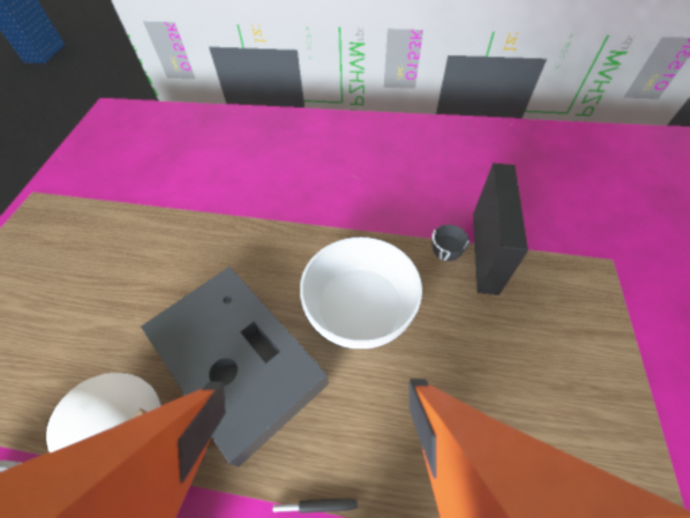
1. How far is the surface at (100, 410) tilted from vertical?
roughly 69 deg
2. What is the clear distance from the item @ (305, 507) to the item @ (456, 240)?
roughly 21.8 cm
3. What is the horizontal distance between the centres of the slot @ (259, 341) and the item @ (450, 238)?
roughly 20.4 cm
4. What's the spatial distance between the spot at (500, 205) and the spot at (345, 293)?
roughly 15.5 cm
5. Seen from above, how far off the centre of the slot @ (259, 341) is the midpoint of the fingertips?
roughly 10.3 cm
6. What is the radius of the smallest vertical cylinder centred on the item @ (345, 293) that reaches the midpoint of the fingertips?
roughly 12.7 cm
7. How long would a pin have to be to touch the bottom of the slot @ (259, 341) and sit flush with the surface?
roughly 2.1 cm
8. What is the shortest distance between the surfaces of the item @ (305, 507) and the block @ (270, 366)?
roughly 3.7 cm
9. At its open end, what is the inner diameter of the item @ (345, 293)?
roughly 9.8 cm
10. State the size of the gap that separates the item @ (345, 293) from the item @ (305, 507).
roughly 10.3 cm
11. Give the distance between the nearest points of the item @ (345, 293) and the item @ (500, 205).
roughly 6.0 cm
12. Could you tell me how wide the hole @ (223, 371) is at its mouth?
roughly 2.2 cm
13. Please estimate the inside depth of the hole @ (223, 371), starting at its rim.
roughly 1.6 cm
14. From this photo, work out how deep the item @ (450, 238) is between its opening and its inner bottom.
roughly 1.4 cm
